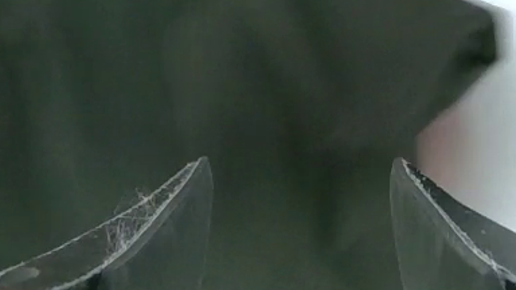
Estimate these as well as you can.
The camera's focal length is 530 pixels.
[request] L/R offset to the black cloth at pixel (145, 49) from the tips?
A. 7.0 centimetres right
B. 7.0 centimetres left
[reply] B
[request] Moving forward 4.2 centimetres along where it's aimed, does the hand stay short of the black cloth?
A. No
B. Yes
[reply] B
